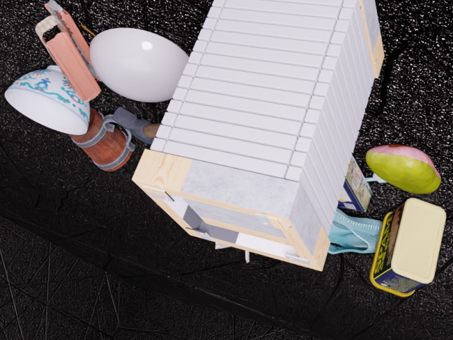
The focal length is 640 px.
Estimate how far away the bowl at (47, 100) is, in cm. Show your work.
Edge pixels: (25, 73), (80, 135)
Actual size: about 13.7 cm
Apparent size = sqrt((80 - 25)^2 + (135 - 73)^2) = 83 px
Depth = focal length * actual size / apparent size = 640 * 13.7 / 83 = 105.6 cm
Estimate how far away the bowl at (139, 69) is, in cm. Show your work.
Edge pixels: (89, 57), (188, 57)
Actual size: about 13.6 cm
Apparent size = 188 - 89 = 99 px
Depth = focal length * actual size / apparent size = 640 * 13.6 / 99 = 87.9 cm
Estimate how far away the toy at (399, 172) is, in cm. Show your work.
Edge pixels: (366, 152), (440, 183)
Actual size: about 11.0 cm
Apparent size = sqrt((440 - 366)^2 + (183 - 152)^2) = 80 px
Depth = focal length * actual size / apparent size = 640 * 11.0 / 80 = 88.0 cm
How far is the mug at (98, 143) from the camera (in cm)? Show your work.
Edge pixels: (90, 109), (135, 149)
Actual size: about 11.2 cm
Apparent size = sqrt((135 - 90)^2 + (149 - 109)^2) = 60 px
Depth = focal length * actual size / apparent size = 640 * 11.2 / 60 = 119.5 cm
